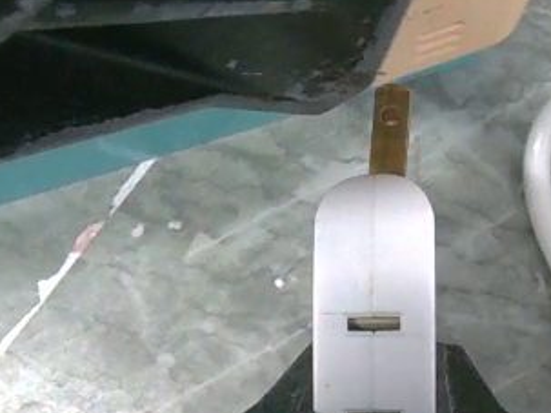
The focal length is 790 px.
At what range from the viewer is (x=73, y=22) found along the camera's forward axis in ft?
0.213

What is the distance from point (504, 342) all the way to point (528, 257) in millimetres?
22

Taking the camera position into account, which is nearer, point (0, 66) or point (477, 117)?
point (0, 66)

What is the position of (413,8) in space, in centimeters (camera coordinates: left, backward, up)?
(-2.1, -11.8, 2.9)

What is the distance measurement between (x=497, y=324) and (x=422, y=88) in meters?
0.061

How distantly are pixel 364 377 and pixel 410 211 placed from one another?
23 mm

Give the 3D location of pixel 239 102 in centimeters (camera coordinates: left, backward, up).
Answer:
(0.4, -11.1, 1.4)

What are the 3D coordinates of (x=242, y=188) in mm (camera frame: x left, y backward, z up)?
(7, -198, 4)

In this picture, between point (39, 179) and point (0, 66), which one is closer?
point (0, 66)

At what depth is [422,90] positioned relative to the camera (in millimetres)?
196

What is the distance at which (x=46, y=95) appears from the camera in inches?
3.30

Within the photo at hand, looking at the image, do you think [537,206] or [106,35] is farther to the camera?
[537,206]

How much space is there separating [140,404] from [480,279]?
8.7 cm

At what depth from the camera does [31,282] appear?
201 mm

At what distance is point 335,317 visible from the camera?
0.105 metres

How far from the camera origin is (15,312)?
7.91 inches

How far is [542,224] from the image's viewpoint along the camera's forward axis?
0.597 ft

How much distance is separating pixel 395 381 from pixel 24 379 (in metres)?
0.122

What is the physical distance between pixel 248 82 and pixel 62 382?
0.383 ft

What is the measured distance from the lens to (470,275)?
18.8 centimetres

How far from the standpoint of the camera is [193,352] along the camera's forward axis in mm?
194
